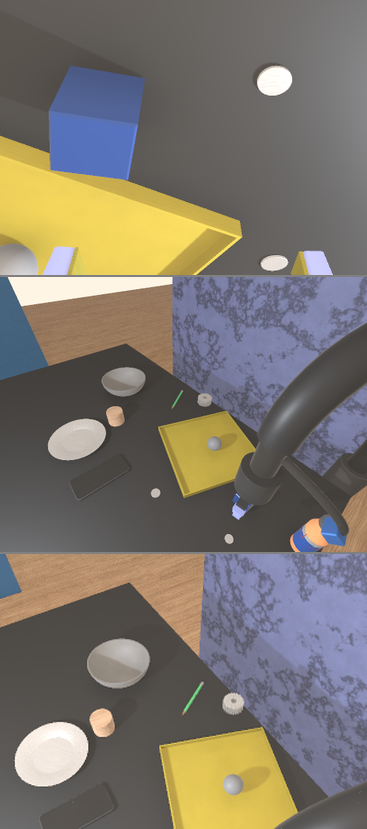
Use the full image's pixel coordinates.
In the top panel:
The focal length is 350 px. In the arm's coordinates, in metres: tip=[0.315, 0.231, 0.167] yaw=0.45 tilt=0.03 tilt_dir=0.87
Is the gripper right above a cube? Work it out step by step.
Cube: pixel (94, 123)
Spot straight below the gripper: (186, 92)
Error right in the picture ≈ -0.042 m
Error up in the picture ≈ 0.012 m, ignoring height (the point only appears below the landing spot because of the viewpoint)
Picture right, in the arm's axes = (cos(yaw), sin(yaw)) = (cos(0.45), sin(0.45)) = (0.900, 0.435)
Picture up, in the arm's axes = (-sin(yaw), cos(yaw)) = (-0.435, 0.900)
Move = error right × picture right + error up × picture up = -0.042 × (0.900, 0.435) + 0.012 × (-0.435, 0.900) = (-0.043, -0.007) m
New position = tip + move = (0.315, 0.231) + (-0.043, -0.007) = (0.272, 0.224) m
Length of the move = √((-0.043)² + (-0.007)²) = 0.044 m
Lined up (within 0.02 m)? 0.044 ≥ 0.02, so no
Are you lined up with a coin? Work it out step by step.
Coin: pixel (274, 80)
Spot straight below the gripper: (186, 92)
Error right in the picture ≈ 0.048 m
Error up in the picture ≈ 0.010 m
Picture right, in the arm's axes = (cos(yaw), sin(yaw)) = (cos(0.45), sin(0.45)) = (0.900, 0.435)
Picture up, in the arm's axes = (-sin(yaw), cos(yaw)) = (-0.435, 0.900)
Move = error right × picture right + error up × picture up = 0.048 × (0.900, 0.435) + 0.010 × (-0.435, 0.900) = (0.039, 0.030) m
New position = tip + move = (0.315, 0.231) + (0.039, 0.030) = (0.354, 0.261) m
Length of the move = √(0.039² + 0.030²) = 0.049 m
Lined up (within 0.02 m)? 0.049 ≥ 0.02, so no
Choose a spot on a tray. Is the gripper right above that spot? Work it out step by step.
Tray: pixel (38, 216)
Spot straight below the gripper: (186, 92)
Error right in the picture ≈ -0.108 m
Error up in the picture ≈ -0.112 m
Picture right, in the arm's axes = (cos(yaw), sin(yaw)) = (cos(0.45), sin(0.45)) = (0.900, 0.435)
Picture up, in the arm's axes = (-sin(yaw), cos(yaw)) = (-0.435, 0.900)
Move = error right × picture right + error up × picture up = -0.108 × (0.900, 0.435) + (-0.112) × (-0.435, 0.900) = (-0.048, -0.148) m
New position = tip + move = (0.315, 0.231) + (-0.048, -0.148) = (0.267, 0.083) m
Length of the move = √((-0.048)² + (-0.148)²) = 0.156 m
Lined up (within 0.02 m)? 0.156 ≥ 0.02, so no
